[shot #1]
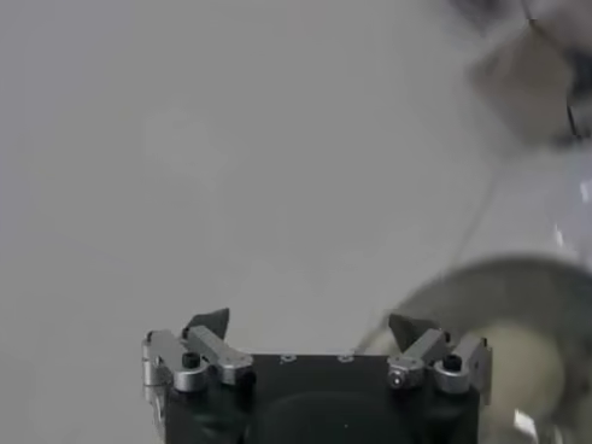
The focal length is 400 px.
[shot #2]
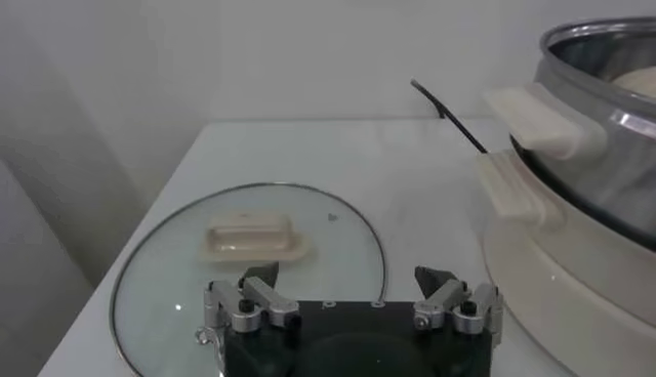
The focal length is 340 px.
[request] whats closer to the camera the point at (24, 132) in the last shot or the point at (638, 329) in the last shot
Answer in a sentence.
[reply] The point at (638, 329) in the last shot is in front.
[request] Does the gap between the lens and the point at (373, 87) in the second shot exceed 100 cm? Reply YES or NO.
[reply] NO
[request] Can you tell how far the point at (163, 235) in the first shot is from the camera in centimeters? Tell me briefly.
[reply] Maybe 58.3 cm.
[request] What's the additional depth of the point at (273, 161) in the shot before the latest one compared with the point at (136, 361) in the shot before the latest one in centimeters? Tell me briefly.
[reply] Something like 11.2 cm.
